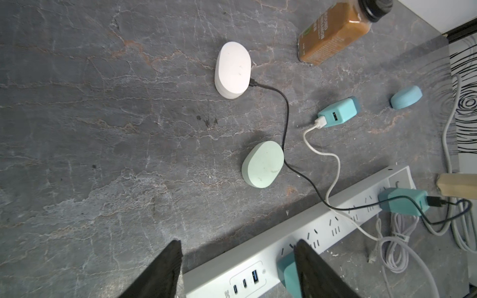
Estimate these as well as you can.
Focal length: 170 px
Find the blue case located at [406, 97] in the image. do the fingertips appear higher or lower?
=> In the image, the fingertips appear lower than the blue case located at [406, 97].
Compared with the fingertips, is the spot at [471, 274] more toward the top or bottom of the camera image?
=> The spot at [471, 274] is nearer the bottom of the camera image than the fingertips.
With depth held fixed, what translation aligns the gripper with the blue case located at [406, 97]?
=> Translate 344 mm right and 27 mm up.
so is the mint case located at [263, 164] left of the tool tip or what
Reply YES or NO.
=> NO
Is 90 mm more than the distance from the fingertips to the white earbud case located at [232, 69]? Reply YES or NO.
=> NO
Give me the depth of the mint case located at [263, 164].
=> That's 198 mm.
